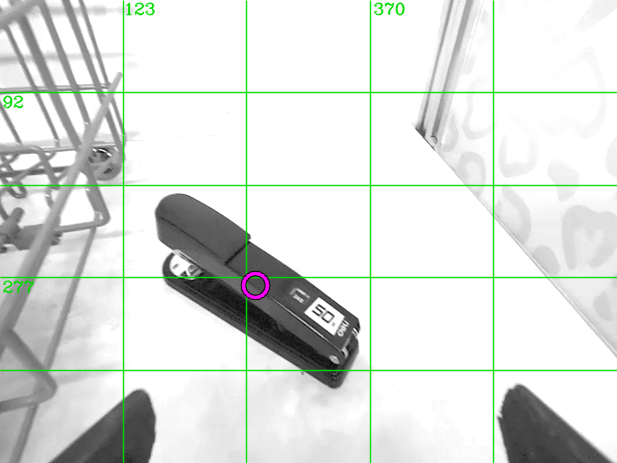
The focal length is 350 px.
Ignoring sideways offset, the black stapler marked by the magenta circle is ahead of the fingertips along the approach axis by 99 millimetres.
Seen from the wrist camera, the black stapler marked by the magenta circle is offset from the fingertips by 38 millimetres to the left.
